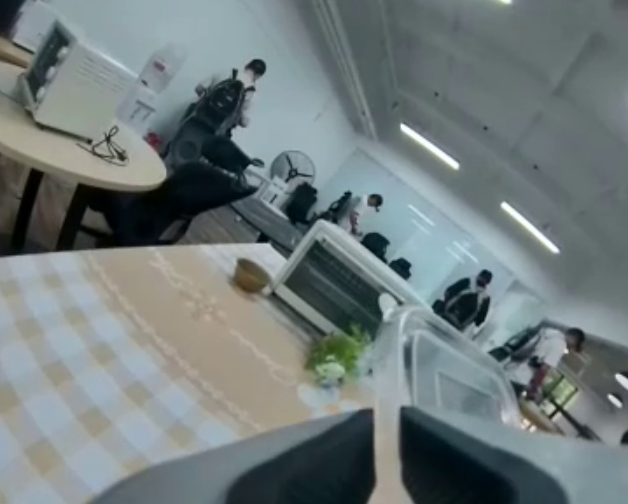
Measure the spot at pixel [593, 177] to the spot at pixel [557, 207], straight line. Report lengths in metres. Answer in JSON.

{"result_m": 1.11}

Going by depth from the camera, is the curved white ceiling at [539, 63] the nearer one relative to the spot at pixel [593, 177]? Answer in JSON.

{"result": true}

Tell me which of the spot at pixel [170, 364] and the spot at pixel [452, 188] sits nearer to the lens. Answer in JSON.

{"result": "spot at pixel [170, 364]"}

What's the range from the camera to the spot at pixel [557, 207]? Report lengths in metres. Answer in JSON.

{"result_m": 3.38}

